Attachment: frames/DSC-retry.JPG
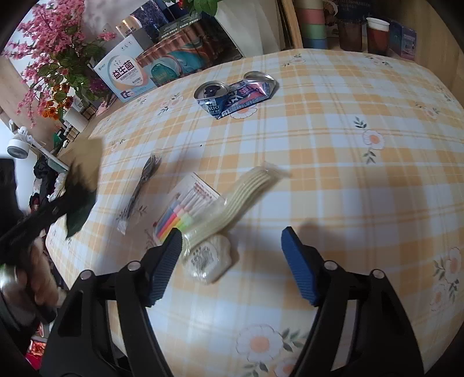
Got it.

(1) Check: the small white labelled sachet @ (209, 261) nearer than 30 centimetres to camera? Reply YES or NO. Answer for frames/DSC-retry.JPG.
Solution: YES
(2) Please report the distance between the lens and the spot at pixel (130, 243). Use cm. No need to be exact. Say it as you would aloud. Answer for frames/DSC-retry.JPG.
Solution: Nineteen centimetres
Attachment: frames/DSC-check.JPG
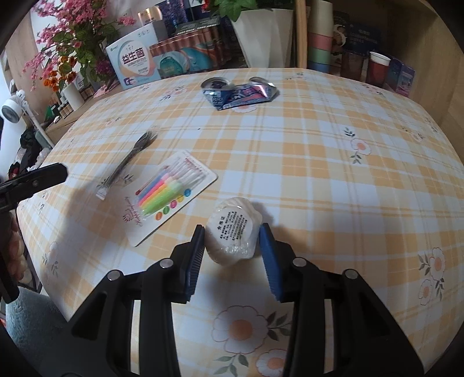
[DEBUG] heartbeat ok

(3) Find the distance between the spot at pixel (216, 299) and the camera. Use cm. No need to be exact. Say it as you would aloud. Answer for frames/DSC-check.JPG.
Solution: Eleven centimetres
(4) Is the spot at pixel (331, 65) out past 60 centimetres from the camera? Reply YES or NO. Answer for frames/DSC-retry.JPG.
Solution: NO
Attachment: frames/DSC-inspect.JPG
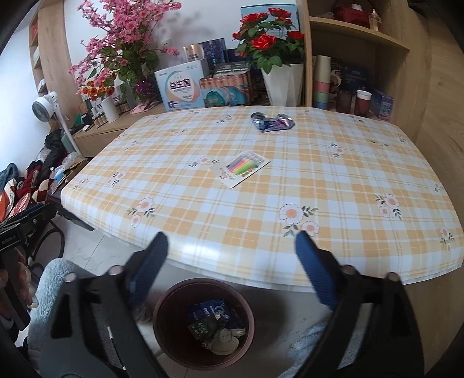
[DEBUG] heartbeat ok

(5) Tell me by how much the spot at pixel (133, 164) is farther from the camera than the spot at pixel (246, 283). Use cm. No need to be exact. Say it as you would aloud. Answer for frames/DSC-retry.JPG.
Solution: Fourteen centimetres
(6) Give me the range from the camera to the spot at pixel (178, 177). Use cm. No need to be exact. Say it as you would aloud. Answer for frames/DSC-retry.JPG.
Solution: Twenty-two centimetres
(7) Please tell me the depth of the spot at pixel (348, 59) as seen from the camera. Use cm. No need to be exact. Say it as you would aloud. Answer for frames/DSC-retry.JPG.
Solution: Twenty-four centimetres
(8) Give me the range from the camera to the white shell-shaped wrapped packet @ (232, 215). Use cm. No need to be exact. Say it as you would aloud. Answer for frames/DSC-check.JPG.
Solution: Twelve centimetres
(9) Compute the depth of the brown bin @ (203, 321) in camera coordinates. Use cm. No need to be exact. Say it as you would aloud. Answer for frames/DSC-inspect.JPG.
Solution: Forty-three centimetres
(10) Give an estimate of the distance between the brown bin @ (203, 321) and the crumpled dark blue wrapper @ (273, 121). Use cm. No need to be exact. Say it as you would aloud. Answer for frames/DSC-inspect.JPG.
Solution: Sixty-five centimetres
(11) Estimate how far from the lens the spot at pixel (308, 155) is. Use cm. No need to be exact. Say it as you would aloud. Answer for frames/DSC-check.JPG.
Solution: Eighteen centimetres
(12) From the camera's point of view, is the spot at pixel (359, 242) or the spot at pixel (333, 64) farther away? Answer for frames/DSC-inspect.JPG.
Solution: The spot at pixel (333, 64)
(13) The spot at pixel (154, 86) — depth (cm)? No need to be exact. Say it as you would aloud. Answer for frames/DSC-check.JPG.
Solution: Forty-one centimetres
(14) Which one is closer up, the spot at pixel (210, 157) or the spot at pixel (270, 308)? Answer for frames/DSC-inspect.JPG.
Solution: The spot at pixel (210, 157)
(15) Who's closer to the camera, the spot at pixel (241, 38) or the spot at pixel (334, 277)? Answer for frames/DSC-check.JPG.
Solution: The spot at pixel (334, 277)
